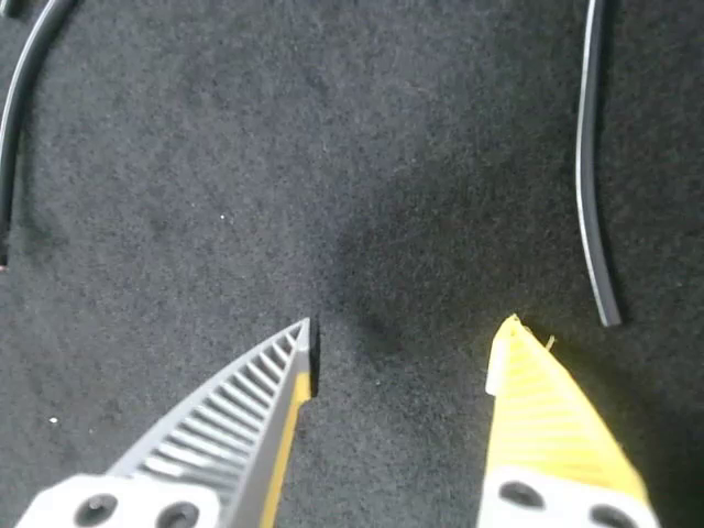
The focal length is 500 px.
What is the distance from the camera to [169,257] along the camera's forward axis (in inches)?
5.86

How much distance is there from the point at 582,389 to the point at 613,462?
4.7 cm

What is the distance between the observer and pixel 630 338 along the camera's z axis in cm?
12.0

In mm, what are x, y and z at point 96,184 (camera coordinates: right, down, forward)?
(-74, -22, 152)

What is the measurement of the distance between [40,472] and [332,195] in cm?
13.9

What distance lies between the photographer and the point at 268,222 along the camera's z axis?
0.459 feet

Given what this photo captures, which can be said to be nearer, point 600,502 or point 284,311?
point 600,502

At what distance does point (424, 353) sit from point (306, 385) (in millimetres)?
37

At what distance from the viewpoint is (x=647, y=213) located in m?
0.116

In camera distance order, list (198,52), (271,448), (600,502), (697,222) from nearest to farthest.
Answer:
(600,502), (271,448), (697,222), (198,52)

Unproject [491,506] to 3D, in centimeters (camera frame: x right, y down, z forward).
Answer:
(2.1, 3.5, 7.1)

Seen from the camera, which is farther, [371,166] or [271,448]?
[371,166]

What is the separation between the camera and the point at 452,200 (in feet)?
0.416

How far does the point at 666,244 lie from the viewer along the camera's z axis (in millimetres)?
116

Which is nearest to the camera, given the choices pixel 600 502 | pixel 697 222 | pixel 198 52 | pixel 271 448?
pixel 600 502

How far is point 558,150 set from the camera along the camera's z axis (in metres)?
0.120

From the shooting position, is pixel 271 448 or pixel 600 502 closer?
pixel 600 502

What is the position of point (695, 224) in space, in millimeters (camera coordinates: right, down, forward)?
(81, -7, 114)

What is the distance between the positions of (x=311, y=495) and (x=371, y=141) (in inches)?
4.01

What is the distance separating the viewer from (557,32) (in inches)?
4.60

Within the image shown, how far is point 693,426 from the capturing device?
0.390 feet

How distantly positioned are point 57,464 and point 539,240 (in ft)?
0.550
